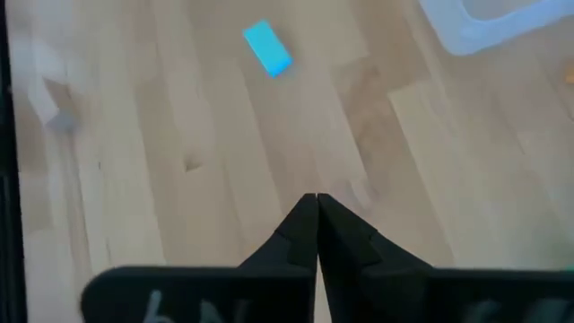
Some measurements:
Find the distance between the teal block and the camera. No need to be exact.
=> Somewhere near 32 cm.
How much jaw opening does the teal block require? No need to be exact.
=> Approximately 3 cm.
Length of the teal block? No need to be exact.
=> Roughly 6 cm at its longest.
